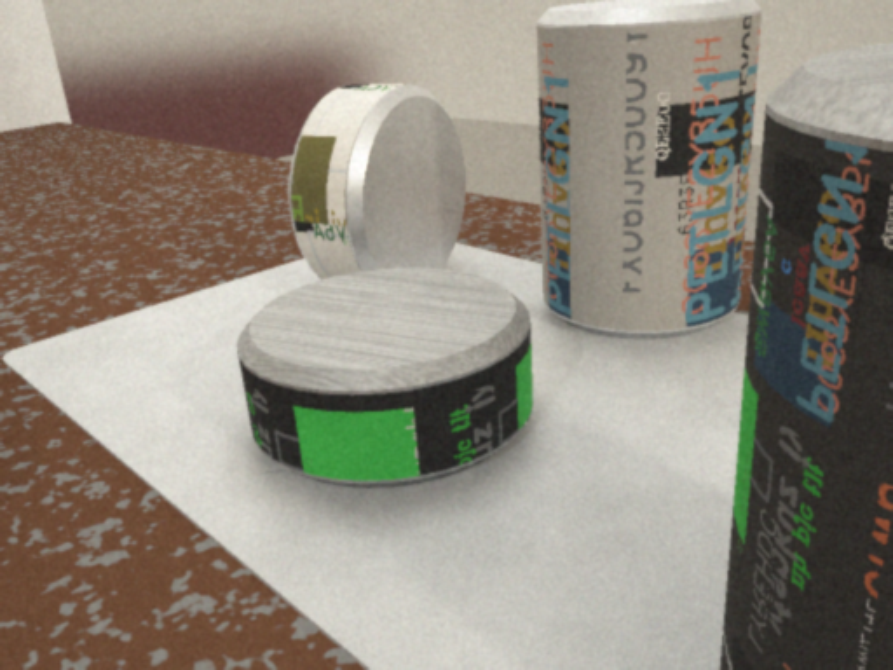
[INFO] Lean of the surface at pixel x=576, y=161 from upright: 0°
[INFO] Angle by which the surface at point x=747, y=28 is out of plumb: 0°
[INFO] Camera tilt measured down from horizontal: 23°
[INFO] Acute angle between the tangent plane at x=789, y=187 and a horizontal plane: 90°
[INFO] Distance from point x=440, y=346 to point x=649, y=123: 10.6 cm
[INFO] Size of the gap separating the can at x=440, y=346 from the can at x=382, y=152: 3.2 cm
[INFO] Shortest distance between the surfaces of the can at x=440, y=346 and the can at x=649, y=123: 4.1 cm
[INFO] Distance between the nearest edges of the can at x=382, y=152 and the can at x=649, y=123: 4.9 cm
